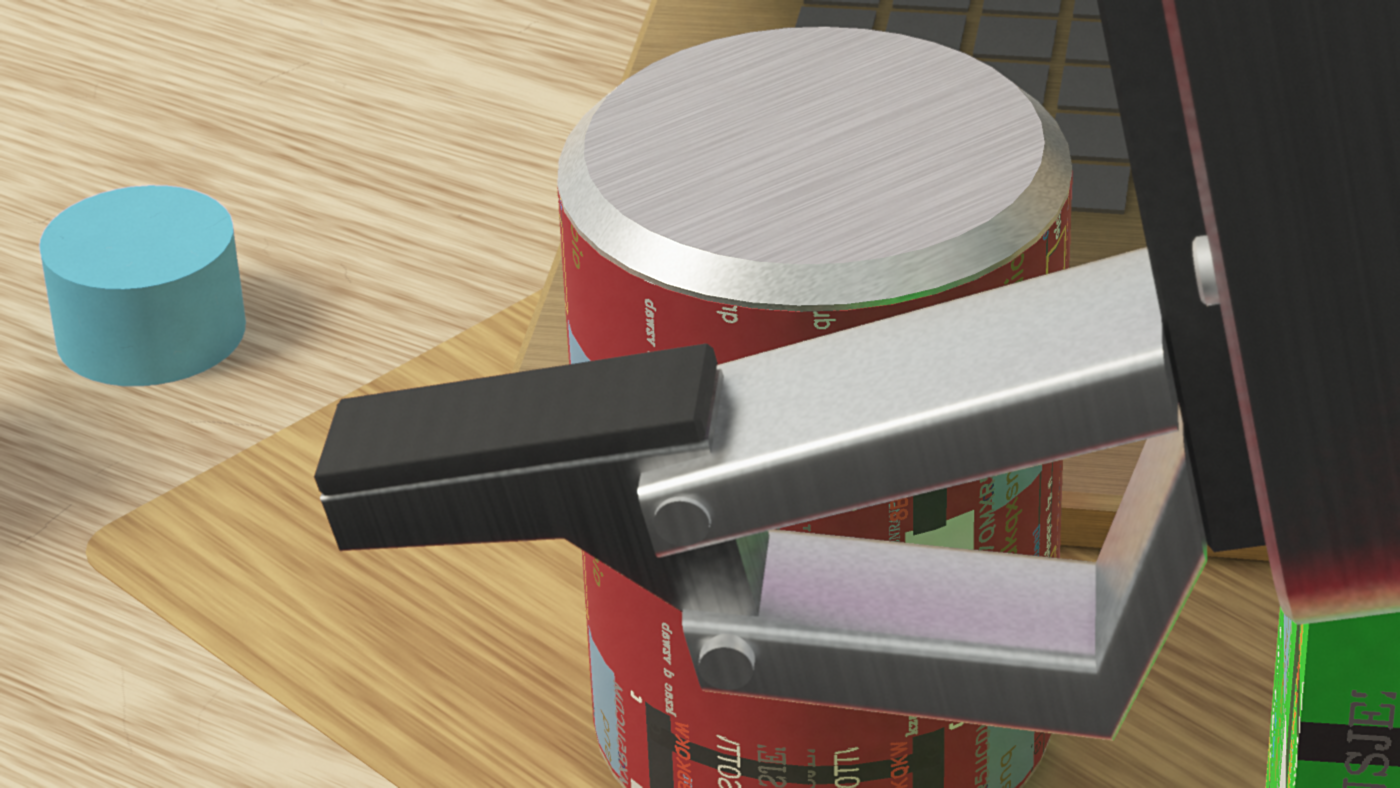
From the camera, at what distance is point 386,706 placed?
0.564 m

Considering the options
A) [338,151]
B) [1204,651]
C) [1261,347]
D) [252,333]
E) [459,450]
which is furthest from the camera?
[338,151]

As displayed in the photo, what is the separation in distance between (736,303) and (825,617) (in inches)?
7.32

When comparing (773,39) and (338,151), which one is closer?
(773,39)

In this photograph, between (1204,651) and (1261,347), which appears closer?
(1261,347)

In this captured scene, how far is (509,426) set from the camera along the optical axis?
27.9 cm

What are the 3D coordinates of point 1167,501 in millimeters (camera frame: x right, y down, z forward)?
(37, 8, 271)

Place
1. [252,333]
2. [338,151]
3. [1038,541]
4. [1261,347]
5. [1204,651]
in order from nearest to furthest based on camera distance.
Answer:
[1261,347] < [1038,541] < [1204,651] < [252,333] < [338,151]

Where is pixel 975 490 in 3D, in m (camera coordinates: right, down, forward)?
(0.039, 0.014, 0.492)

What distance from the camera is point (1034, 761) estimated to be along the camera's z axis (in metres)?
0.538

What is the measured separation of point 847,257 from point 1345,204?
0.759 ft

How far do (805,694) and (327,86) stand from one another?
465mm

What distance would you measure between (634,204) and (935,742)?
9.7 centimetres

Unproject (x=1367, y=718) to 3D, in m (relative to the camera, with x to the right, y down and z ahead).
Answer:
(0.072, 0.035, 0.369)

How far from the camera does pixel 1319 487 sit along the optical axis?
251mm

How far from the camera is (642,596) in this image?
509 mm

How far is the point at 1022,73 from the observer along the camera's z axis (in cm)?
70.0

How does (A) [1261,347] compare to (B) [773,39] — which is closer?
(A) [1261,347]

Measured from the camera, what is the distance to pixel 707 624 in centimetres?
28.3

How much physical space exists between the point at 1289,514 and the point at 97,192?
48.0 centimetres

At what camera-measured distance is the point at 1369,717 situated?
1.210 ft

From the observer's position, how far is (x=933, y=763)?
1.695 ft

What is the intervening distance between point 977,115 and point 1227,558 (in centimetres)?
12.3
